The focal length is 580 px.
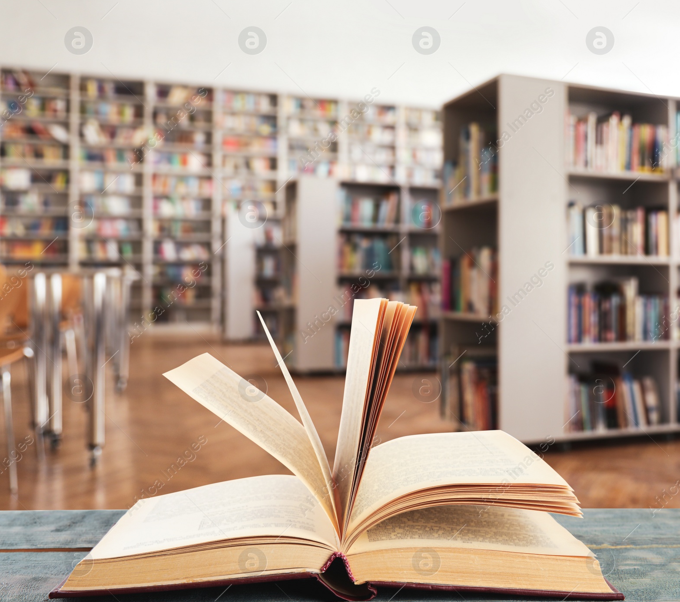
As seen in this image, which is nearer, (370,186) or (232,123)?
(370,186)

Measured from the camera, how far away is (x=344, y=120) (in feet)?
25.7

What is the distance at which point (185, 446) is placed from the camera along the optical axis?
227cm

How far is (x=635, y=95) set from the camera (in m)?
2.45

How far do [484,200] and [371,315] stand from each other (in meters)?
1.98

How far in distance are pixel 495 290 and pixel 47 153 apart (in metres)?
6.59

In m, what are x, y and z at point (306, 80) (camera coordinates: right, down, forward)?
(-0.43, -2.83, 7.41)

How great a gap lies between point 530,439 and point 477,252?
0.78m

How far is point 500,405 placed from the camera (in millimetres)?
2209

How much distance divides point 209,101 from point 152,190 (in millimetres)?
1370

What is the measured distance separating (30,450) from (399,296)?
9.62ft

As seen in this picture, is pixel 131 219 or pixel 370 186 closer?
pixel 370 186

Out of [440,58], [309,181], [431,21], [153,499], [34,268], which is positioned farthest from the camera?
[440,58]

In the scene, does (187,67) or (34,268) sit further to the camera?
(187,67)

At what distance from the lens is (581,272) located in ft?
8.34

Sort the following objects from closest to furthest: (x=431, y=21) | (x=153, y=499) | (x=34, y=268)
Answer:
(x=153, y=499) → (x=34, y=268) → (x=431, y=21)

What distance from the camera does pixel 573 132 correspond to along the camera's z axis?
7.62ft

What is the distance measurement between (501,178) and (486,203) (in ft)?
0.75

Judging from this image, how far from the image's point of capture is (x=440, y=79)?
24.8 ft

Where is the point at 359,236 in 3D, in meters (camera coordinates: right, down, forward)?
(0.16, -0.51, 4.62)

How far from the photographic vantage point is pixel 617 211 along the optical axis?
242cm

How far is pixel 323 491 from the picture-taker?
0.44 meters

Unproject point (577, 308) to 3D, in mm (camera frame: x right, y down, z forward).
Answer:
(962, 31, 2344)
